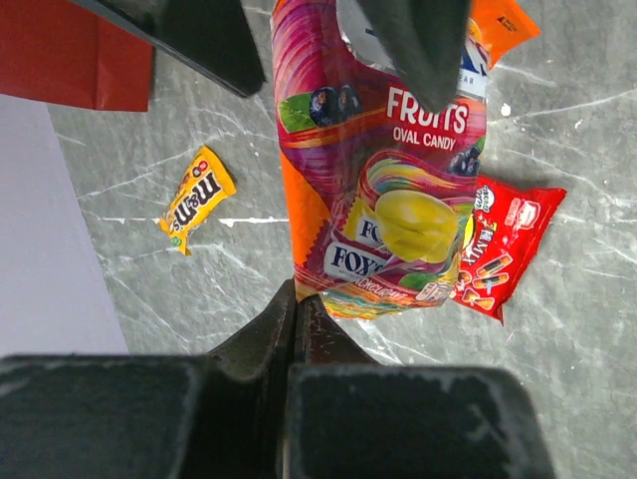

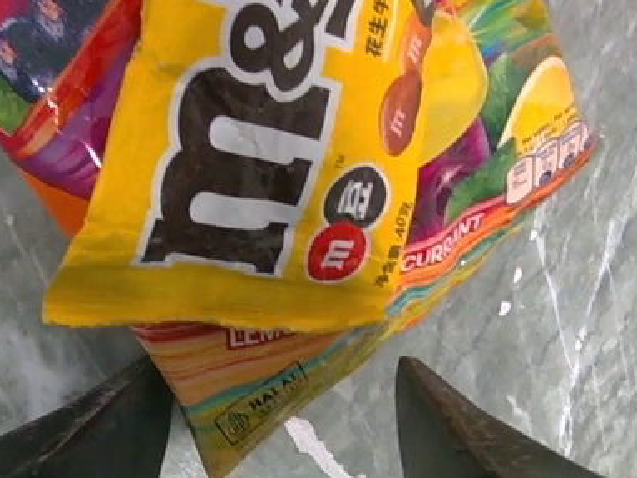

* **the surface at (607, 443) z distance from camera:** 22.1cm.
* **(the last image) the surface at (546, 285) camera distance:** 20.3cm.
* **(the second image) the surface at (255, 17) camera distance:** 9.3cm.
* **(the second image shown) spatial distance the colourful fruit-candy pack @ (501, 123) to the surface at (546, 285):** 7.7cm.
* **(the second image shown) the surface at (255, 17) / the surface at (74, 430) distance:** 6.7cm.
